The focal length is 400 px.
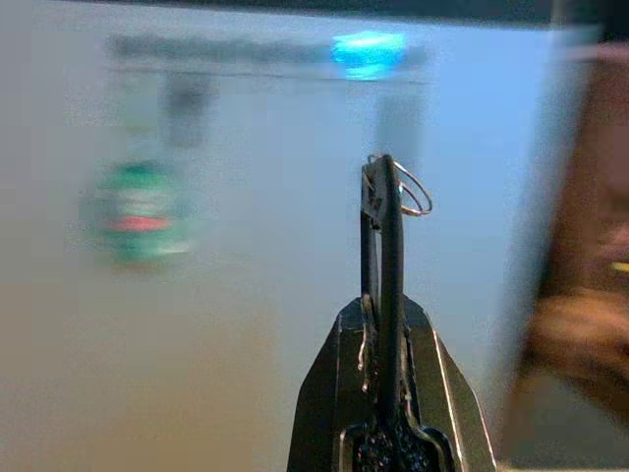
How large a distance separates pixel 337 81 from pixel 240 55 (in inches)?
3.36

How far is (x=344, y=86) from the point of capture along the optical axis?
0.348 meters

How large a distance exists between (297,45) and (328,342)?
312 mm

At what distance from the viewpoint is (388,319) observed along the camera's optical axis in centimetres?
7.5

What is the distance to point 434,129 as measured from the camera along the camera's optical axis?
1.196 feet

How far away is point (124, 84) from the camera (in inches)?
13.18

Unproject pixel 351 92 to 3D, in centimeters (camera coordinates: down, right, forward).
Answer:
(-12.4, 2.5, 35.0)

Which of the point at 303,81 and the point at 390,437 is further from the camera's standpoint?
the point at 303,81

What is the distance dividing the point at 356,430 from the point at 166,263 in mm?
346

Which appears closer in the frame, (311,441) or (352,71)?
(311,441)

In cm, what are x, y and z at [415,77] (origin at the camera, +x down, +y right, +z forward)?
(-13.8, 8.1, 35.1)

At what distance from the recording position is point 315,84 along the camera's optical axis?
347 mm

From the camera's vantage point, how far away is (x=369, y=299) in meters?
0.094

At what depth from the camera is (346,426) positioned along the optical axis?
6.7 centimetres

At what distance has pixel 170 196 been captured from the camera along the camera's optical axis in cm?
36.2

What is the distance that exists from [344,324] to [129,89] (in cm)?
33.2
